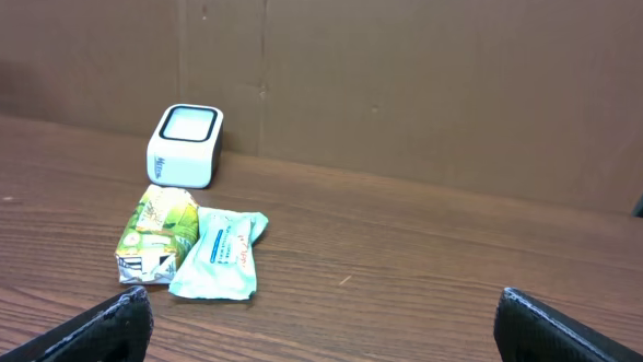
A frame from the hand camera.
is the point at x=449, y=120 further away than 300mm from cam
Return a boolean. true
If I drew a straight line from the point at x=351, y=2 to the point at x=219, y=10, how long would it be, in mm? approx. 209mm
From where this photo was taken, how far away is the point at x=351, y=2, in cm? approx. 52.9cm
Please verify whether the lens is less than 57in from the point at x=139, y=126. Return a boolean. true
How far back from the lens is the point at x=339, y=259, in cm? approx. 40.8cm
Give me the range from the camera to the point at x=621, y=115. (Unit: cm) approx. 55.1cm
